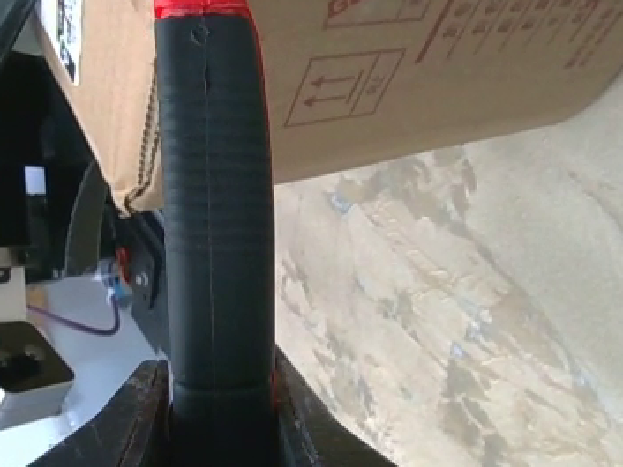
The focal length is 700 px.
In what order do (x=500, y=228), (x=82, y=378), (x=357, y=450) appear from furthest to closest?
(x=82, y=378)
(x=500, y=228)
(x=357, y=450)

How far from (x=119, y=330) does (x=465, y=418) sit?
0.515 meters

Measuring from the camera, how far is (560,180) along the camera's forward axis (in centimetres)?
29.6

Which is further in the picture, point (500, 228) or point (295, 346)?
point (295, 346)

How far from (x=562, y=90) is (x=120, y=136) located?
0.515ft

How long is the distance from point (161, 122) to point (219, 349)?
0.122 ft

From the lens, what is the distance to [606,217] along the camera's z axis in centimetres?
28.4

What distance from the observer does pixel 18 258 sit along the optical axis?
0.286 metres

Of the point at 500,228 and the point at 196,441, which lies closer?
the point at 196,441

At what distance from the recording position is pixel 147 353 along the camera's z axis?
0.724 m

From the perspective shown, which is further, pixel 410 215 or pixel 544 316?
pixel 410 215

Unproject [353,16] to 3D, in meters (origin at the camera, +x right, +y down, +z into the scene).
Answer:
(0.009, -0.048, 0.160)

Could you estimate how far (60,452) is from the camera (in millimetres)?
88

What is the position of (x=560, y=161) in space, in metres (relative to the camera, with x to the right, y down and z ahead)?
(0.099, -0.028, 0.295)

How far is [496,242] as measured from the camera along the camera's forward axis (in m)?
0.328

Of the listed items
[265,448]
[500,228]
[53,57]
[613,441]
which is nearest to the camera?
[265,448]

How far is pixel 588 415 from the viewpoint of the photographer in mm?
307

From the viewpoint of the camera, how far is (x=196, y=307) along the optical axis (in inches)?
4.32

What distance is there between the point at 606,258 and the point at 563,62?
0.090 metres

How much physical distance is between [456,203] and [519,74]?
12.4 centimetres

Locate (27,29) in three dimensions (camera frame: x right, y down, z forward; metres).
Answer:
(-0.092, -0.067, 0.221)

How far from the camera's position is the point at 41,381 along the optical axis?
0.270m

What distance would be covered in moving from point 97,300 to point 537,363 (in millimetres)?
619
